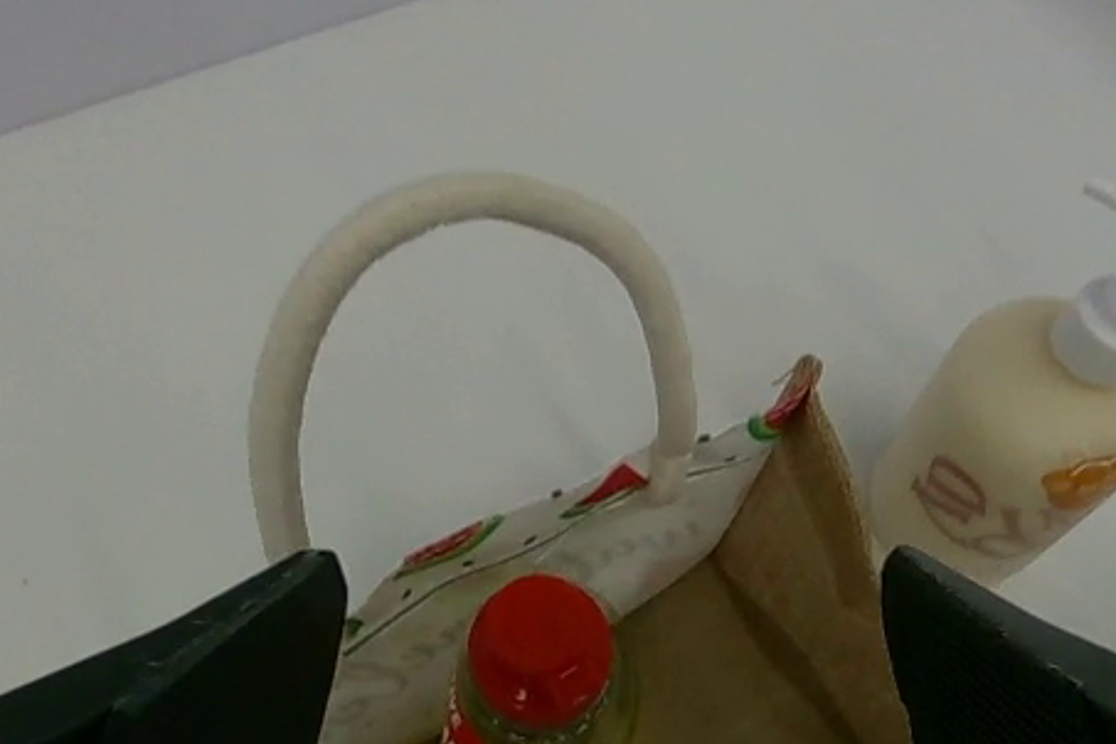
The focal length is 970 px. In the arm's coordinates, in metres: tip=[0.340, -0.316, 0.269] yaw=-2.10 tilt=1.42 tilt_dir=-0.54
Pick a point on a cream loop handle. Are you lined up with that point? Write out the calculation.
Cream loop handle: at (417, 208)
Where the gripper would land if lowered vertically: (589, 674)
Offset right in the image ≈ -0.035 m
Offset up in the image ≈ 0.065 m
Image right, in the arm's axes = (cos(yaw), sin(yaw)) = (cos(-2.10), sin(-2.10)) = (-0.505, -0.863)
Image up, in the arm's axes = (-sin(yaw), cos(yaw)) = (0.863, -0.505)
Move = offset right · image right + offset up · image up = -0.035 · (-0.505, -0.863) + 0.065 · (0.863, -0.505) = (0.074, -0.003) m
New position = tip + move = (0.340, -0.316) + (0.074, -0.003) = (0.414, -0.319) m
Length of the move = √(0.074² + (-0.003)²) = 0.074 m
Lined up (within 0.02 m)? 0.074 ≥ 0.02, so no
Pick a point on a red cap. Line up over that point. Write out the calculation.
Red cap: at (543, 634)
Where the gripper would land if lowered vertically: (589, 674)
Offset right in the image ≈ -0.009 m
Offset up in the image ≈ 0.005 m
Image right, in the arm's axes = (cos(yaw), sin(yaw)) = (cos(-2.10), sin(-2.10)) = (-0.505, -0.863)
Image up, in the arm's axes = (-sin(yaw), cos(yaw)) = (0.863, -0.505)
Move = offset right · image right + offset up · image up = -0.009 · (-0.505, -0.863) + 0.005 · (0.863, -0.505) = (0.009, 0.005) m
New position = tip + move = (0.340, -0.316) + (0.009, 0.005) = (0.349, -0.311) m
Length of the move = √(0.009² + 0.005²) = 0.010 m
Lined up before moving (within 0.02 m)? 0.010 < 0.02, so yes
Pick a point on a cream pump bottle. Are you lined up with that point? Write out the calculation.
Cream pump bottle: at (1040, 412)
Where the gripper would land if lowered vertically: (589, 674)
Offset right in the image ≈ 0.149 m
Offset up in the image ≈ 0.113 m
Image right, in the arm's axes = (cos(yaw), sin(yaw)) = (cos(-2.10), sin(-2.10)) = (-0.505, -0.863)
Image up, in the arm's axes = (-sin(yaw), cos(yaw)) = (0.863, -0.505)
Move = offset right · image right + offset up · image up = 0.149 · (-0.505, -0.863) + 0.113 · (0.863, -0.505) = (0.022, -0.186) m
New position = tip + move = (0.340, -0.316) + (0.022, -0.186) = (0.362, -0.502) m
Length of the move = √(0.022² + (-0.186)²) = 0.187 m
Lined up (within 0.02 m)? 0.187 ≥ 0.02, so no
